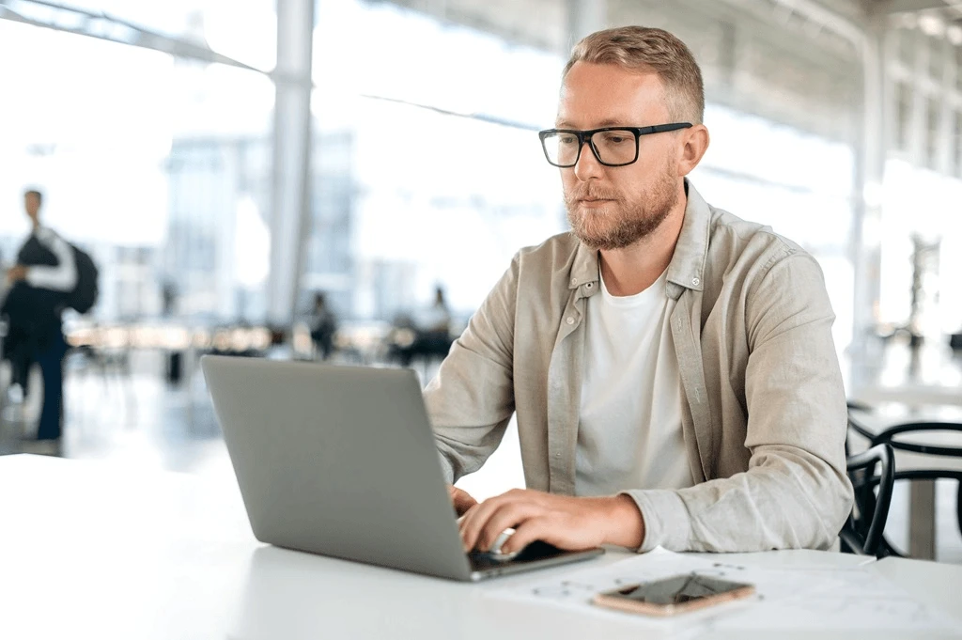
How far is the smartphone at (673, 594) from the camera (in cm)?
94.9
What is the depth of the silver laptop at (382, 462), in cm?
108.3
